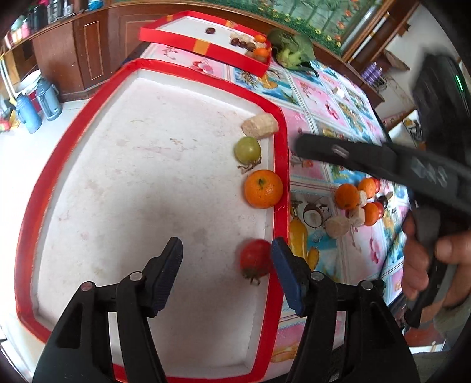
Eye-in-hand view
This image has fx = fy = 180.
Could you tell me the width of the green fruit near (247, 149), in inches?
about 1.1in
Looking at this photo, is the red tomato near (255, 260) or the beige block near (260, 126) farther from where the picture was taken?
the beige block
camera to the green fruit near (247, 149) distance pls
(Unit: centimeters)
about 17.0cm
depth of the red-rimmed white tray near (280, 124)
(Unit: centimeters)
about 20.6cm
